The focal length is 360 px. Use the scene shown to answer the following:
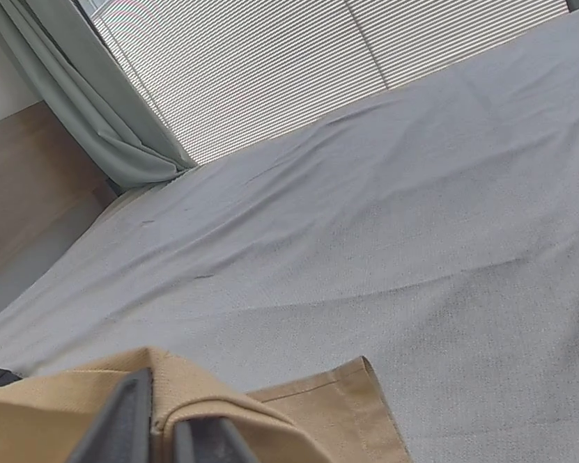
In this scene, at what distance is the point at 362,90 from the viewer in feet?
3.341

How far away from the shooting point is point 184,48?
3.308 ft

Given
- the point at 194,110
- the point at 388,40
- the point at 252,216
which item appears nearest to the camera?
the point at 252,216

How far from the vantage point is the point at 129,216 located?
0.968 metres

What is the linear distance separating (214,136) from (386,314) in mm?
956

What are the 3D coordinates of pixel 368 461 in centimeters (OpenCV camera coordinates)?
(6.0, 14.9, 22.9)

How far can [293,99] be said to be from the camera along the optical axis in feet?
3.465

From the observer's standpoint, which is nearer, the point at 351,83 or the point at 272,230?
the point at 272,230

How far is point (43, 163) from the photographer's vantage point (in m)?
1.002

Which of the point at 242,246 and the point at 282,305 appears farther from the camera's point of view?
the point at 242,246

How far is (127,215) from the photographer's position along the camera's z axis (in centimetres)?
98.7

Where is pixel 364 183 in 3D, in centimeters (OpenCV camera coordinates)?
(11.4, -7.0, 56.4)

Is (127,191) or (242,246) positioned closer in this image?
(242,246)

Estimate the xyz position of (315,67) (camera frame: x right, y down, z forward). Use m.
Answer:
(0.095, -0.457, 0.999)

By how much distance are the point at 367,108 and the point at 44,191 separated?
1.003m

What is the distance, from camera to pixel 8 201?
2.845 feet

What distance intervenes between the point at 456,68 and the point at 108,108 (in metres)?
1.009

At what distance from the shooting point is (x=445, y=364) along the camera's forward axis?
274mm

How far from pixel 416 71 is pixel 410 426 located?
0.955m

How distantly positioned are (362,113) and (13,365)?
88.7cm

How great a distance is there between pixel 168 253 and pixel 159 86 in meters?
0.711

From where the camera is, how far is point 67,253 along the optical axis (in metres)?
0.912

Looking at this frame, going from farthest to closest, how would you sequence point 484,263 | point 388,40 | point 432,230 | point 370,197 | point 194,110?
point 194,110
point 388,40
point 370,197
point 432,230
point 484,263
